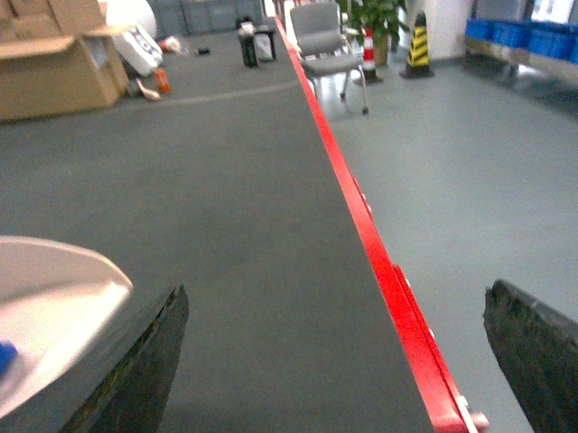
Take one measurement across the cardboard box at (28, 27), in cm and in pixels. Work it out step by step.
True span ≈ 14.3 cm
Edges: (13, 29), (56, 24)
Span in the image = √((56 − 13)² + (29 − 24)²) = 43 px
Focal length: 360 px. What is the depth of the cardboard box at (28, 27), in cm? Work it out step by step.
Depth = focal length × true span / span in the image = 360 × 14.3 / 43 = 119.7 cm
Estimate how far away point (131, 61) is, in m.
1.656
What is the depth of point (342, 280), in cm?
52.1
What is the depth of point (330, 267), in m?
0.547
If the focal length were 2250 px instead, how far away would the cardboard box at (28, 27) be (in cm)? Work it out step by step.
Depth = focal length × true span / span in the image = 2250 × 14.3 / 43 = 748.3 cm
